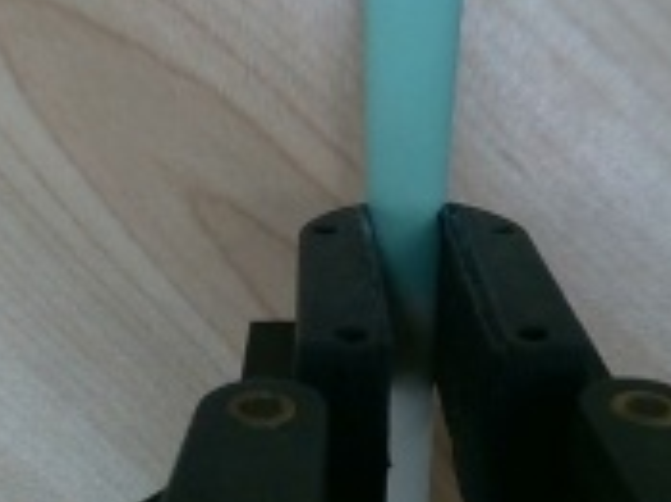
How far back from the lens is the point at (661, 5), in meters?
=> 0.114 m
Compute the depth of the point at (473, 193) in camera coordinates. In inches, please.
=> 4.4 in
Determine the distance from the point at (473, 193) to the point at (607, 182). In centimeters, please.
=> 2.1 cm
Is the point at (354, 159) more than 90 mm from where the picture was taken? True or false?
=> true
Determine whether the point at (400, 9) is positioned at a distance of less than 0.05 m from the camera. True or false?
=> false
